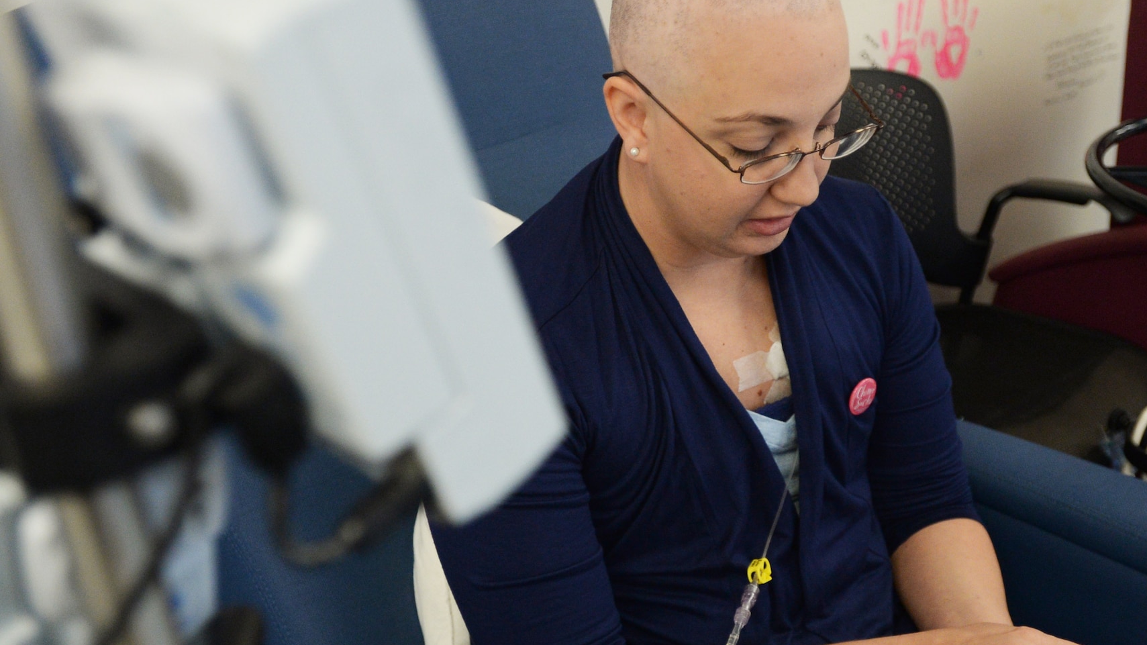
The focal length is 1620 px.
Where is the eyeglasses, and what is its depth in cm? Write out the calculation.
Location: (786, 157)
Edges: (601, 76), (859, 149)
Size in pixels = √((859 - 601)² + (149 - 76)²) = 268 px
Real size ≈ 16.5 cm
Depth = focal length · real size / size in pixels = 1620 · 16.5 / 268 = 99.7 cm
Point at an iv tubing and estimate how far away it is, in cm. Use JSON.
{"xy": [733, 641], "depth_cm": 106.2}
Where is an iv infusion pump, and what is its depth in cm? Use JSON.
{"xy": [305, 188], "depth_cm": 51.1}
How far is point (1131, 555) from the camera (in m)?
1.17
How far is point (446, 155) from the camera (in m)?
0.54
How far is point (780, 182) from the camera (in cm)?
101.5
